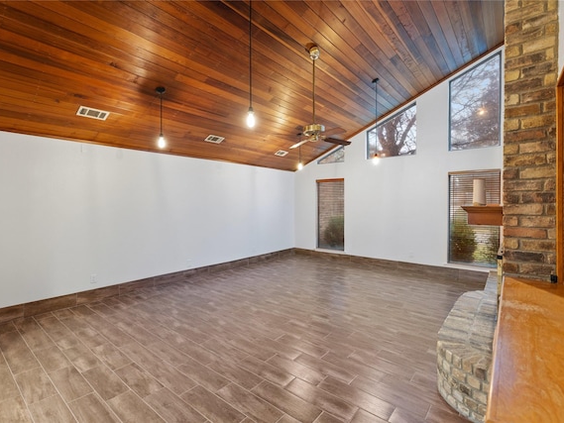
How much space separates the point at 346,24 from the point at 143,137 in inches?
147

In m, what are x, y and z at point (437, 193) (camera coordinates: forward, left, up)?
(6.18, -3.42, 0.39)

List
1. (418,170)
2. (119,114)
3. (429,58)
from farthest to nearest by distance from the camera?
(418,170) > (429,58) > (119,114)

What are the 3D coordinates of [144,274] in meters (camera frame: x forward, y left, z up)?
(5.40, 2.66, -1.22)

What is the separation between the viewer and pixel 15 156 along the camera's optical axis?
3964 millimetres

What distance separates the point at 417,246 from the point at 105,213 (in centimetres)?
644

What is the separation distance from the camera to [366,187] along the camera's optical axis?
727 centimetres

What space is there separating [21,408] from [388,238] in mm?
6715

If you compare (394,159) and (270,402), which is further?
(394,159)

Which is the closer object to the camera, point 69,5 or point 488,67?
point 69,5

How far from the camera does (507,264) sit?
1913mm

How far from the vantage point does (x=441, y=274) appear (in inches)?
240

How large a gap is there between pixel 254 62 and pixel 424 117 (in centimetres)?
425

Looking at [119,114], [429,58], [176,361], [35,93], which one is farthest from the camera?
[429,58]

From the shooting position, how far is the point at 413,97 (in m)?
6.40

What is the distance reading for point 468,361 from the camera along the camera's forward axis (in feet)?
6.86

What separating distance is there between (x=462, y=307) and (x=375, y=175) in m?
4.48

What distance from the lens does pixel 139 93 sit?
392cm

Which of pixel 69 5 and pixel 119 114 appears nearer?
pixel 69 5

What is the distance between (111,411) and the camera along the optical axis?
2.21 meters

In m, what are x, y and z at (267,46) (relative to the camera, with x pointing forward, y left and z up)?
(3.81, 0.20, 2.25)

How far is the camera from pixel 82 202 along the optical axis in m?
4.60

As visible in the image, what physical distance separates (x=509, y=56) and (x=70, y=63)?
166 inches
